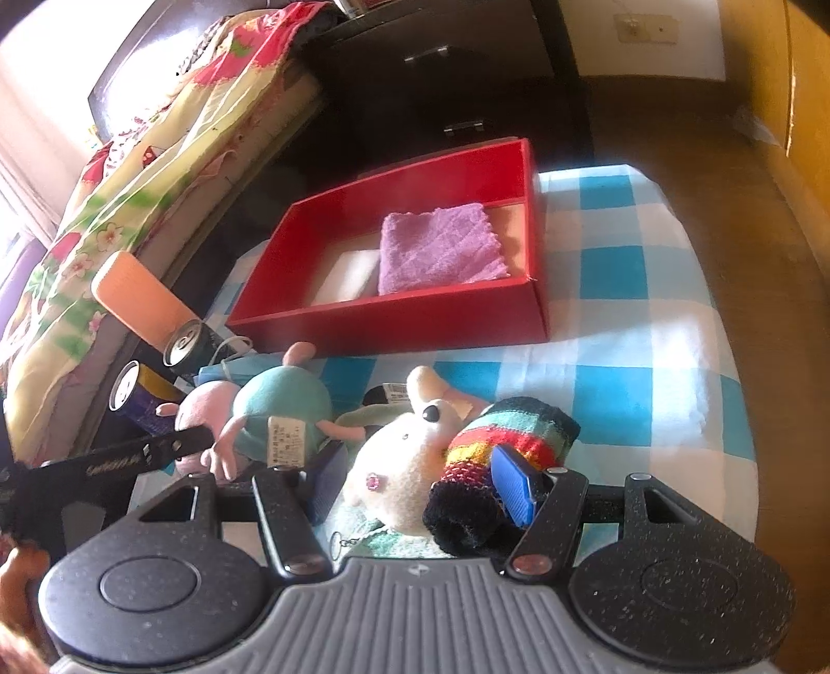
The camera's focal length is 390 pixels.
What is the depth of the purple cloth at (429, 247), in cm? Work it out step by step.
Real size ≈ 10.8 cm
Edge pixels: (380, 255), (497, 238)
Size in the image = √((497 - 380)² + (255 - 238)²) = 118 px
Depth = focal length × real size / size in the image = 390 × 10.8 / 118 = 35.7 cm
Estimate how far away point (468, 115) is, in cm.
68.5
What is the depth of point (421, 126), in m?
0.743
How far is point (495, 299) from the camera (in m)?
0.238
